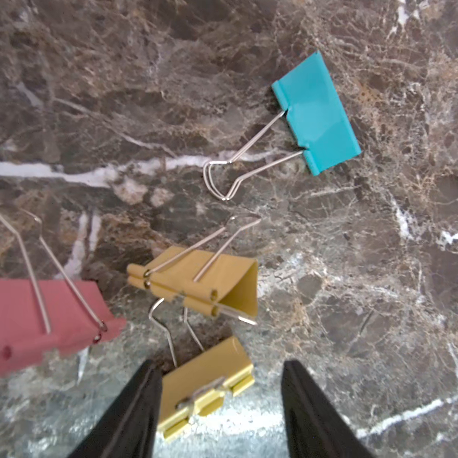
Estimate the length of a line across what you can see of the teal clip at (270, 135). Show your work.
True span ≈ 7.4 cm
Endpoints: (203, 168), (340, 101)
Apparent span = √((340 - 203)² + (168 - 101)²) = 153 px
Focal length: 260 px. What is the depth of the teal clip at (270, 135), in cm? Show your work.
Depth = focal length × true span / apparent span = 260 × 7.4 / 153 = 12.6 cm
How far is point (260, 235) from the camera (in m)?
0.140
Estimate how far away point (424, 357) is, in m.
0.180
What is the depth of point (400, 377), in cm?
17.4
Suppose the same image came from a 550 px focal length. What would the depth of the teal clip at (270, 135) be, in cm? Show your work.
Depth = focal length × true span / apparent span = 550 × 7.4 / 153 = 26.6 cm
